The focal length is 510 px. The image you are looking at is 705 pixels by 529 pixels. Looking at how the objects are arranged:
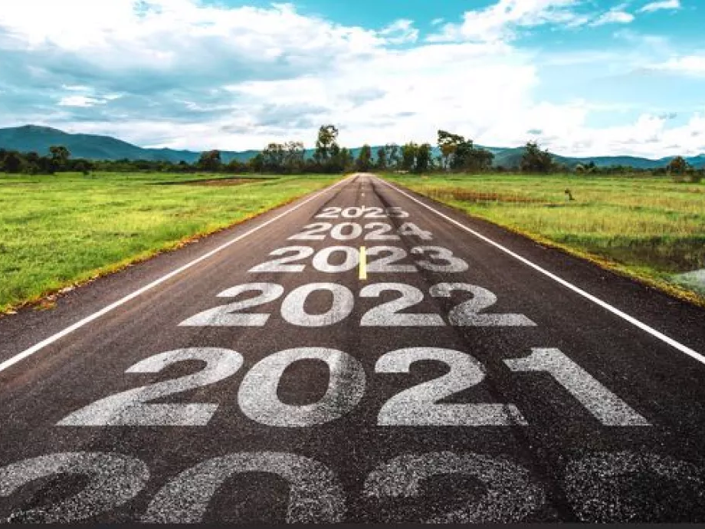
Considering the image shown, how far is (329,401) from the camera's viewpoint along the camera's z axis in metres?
4.48

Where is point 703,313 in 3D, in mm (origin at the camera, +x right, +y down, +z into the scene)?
(5130, 712, 7541)

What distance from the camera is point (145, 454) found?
144 inches

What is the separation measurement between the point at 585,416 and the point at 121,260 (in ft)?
35.5

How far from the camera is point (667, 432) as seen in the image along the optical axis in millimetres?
4014

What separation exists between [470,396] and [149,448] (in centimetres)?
271

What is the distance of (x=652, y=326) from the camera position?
22.1 ft

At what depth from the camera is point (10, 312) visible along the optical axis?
759 cm

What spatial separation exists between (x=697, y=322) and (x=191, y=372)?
21.8ft

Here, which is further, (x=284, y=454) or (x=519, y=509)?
(x=284, y=454)

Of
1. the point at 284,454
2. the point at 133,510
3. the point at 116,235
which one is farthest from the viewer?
the point at 116,235

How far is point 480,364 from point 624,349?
1857 mm

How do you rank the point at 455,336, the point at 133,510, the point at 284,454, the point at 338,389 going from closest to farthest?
the point at 133,510, the point at 284,454, the point at 338,389, the point at 455,336

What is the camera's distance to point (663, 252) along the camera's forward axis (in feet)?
44.5

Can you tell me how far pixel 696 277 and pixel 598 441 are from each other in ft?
27.6

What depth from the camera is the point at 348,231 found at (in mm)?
16345

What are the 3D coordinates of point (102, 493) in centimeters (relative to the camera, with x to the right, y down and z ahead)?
(-161, 147, 322)

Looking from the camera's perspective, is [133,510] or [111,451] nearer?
[133,510]

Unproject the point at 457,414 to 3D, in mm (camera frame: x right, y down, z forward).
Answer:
(880, 1252, 4260)

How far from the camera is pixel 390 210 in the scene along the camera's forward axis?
24.6 metres

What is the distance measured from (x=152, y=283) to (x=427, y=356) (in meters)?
5.86

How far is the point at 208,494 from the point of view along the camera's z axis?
3.20 metres

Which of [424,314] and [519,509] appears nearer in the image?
[519,509]
